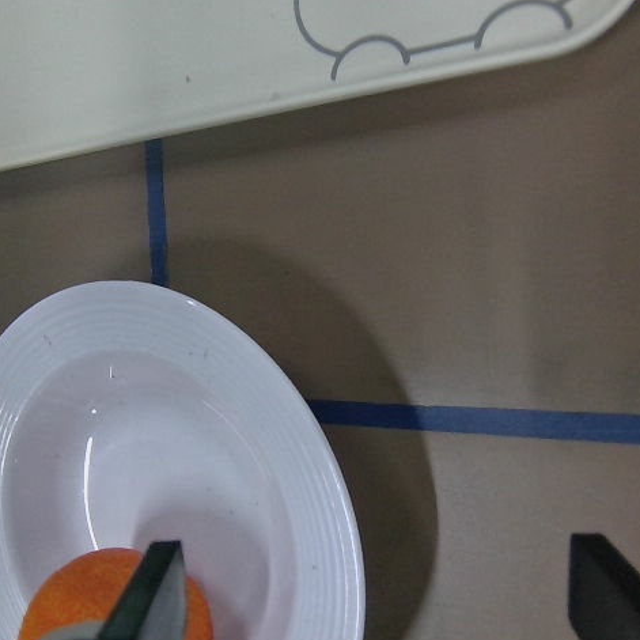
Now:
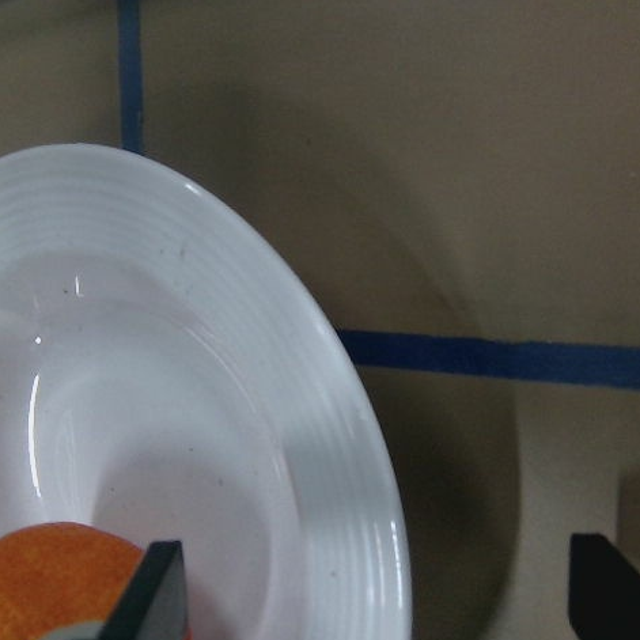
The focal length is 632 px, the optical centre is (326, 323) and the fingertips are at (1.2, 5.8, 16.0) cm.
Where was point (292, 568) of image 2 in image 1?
[286, 568]
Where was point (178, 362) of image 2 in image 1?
[198, 426]
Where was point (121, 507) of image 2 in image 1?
[156, 535]
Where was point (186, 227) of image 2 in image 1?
[207, 338]
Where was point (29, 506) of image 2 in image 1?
[82, 538]
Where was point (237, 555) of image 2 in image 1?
[245, 565]
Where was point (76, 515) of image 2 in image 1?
[120, 543]
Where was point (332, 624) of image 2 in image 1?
[314, 603]
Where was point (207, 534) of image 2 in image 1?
[222, 551]
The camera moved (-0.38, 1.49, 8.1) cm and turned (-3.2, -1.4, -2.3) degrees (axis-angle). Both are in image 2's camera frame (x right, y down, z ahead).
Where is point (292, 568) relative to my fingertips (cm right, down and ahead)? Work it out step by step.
Match in image 1: (286, 568)
Lens distortion: small
Without the rotation = (286, 568) rotated by (3.2, 1.4, 2.3) degrees = (293, 526)
Shift in y = 526 − 568 = -42 px
Pixels from centre = 526 − 323 = 203 px
Depth = (focal length × move down − pixels from centre × move ahead) / shift = (632 × 1.49 − 203 × 8.1) / (-42) = (941.68 − 1644.3) / (-42) = -702.62 / (-42) = 16.7 cm
Right of the camera = (x − centre x) × depth / focal length = (292 − 326) × 16.7 / 632 = -0.9 cm
Down from the camera = (y − centre y) × depth / focal length = (568 − 323) × 16.7 / 632 = 6.5 cm
From the fingertips = (right, down, depth) − fingertips = (-0.9, 6.5, 16.7) − (1.2, 5.8, 16.0) = (-2.1, 0.7, 0.7) cm
If I closed now, would that point be between the fingertips? maybe
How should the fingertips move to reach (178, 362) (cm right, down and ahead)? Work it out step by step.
Match in image 1: (198, 426)
Lens distortion: small
Without the rotation = (198, 426) rotated by (3.2, 1.4, 2.3) degrees = (212, 385)
Shift in x = 212 − 178 = 34 px
Pixels from centre = 212 − 326 = -114 px
Depth = (focal length × move right − pixels from centre × move ahead) / shift = (632 × (-0.38) − (-114) × 8.1) / 34 = (-240.16 − (-923.4)) / 34 = 683.24 / 34 = 20.1 cm
Right of the camera = (x − centre x) × depth / focal length = (178 − 326) × 20.1 / 632 = -4.7 cm
Down from the camera = (y − centre y) × depth / focal length = (362 − 323) × 20.1 / 632 = 1.2 cm
From the fingertips = (right, down, depth) − fingertips = (-4.7, 1.2, 20.1) − (1.2, 5.8, 16.0) = (-5.9, -4.6, 4.1) cm
If I closed now, would that point be between the fingertips? no
